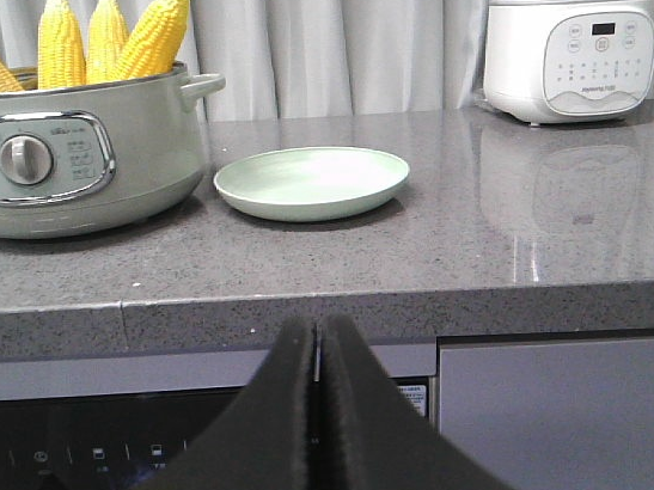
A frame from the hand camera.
Point column 69, row 148 is at a depth of 48 centimetres.
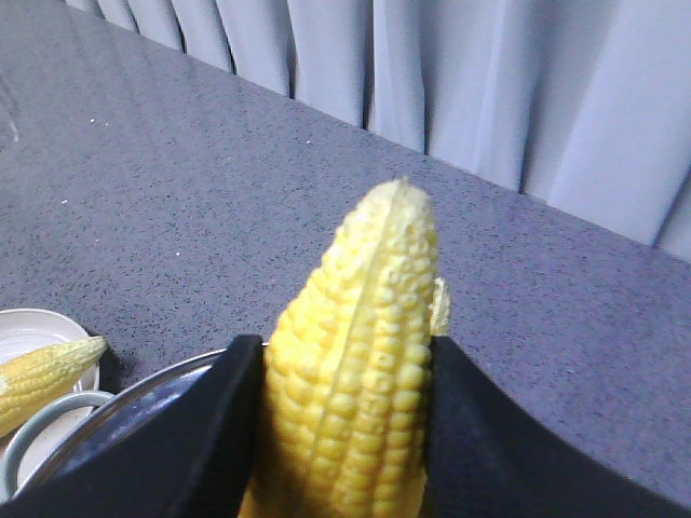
The cob located at column 362, row 325 is at a depth of 11 centimetres.
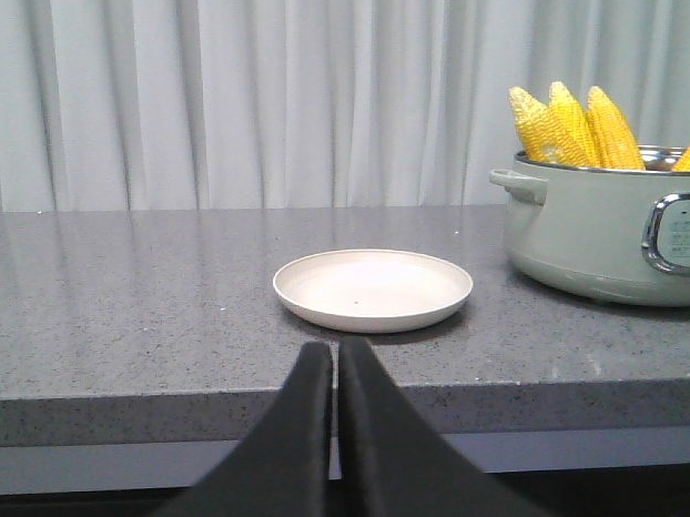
The beige plate located at column 373, row 290 is at a depth of 58 centimetres.
